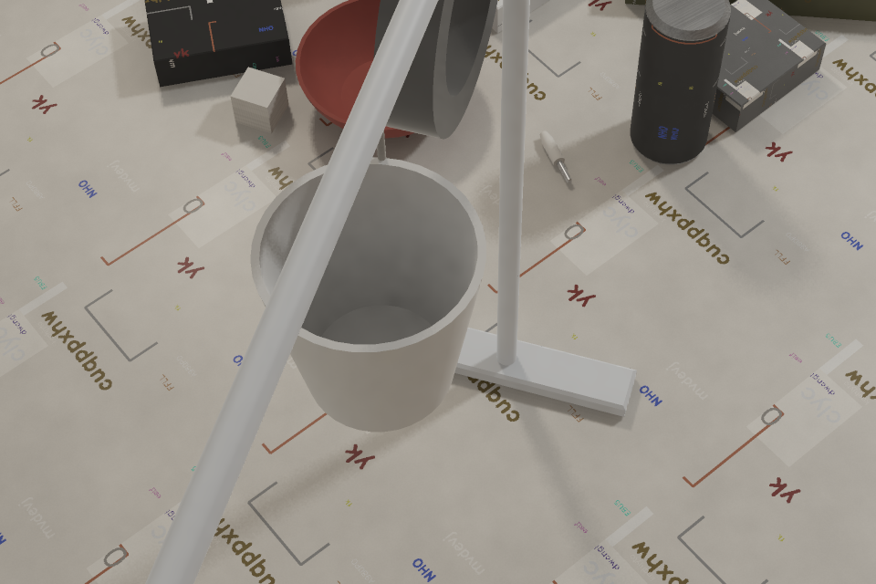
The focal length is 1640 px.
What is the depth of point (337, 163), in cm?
52.7
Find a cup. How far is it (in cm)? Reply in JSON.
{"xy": [381, 293], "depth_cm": 62.5}
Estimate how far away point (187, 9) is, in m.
1.170
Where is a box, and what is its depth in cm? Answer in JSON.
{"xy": [762, 61], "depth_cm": 113.1}
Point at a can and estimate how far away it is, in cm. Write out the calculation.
Position in the image: (678, 78)
Edges: (637, 74), (716, 84)
Size in pixels = sqrt((716 - 637)**2 + (84 - 74)**2) = 80 px
Actual size ~ 5.1 cm
Depth = focal length * actual size / size in pixels = 1640 * 5.1 / 80 = 104.5 cm
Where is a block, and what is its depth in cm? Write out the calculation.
Position in the image: (259, 99)
Edges: (232, 91), (285, 108)
Size in pixels = sqrt((285 - 232)**2 + (108 - 91)**2) = 56 px
Actual size ~ 4.0 cm
Depth = focal length * actual size / size in pixels = 1640 * 4.0 / 56 = 117.1 cm
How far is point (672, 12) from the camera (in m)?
1.017
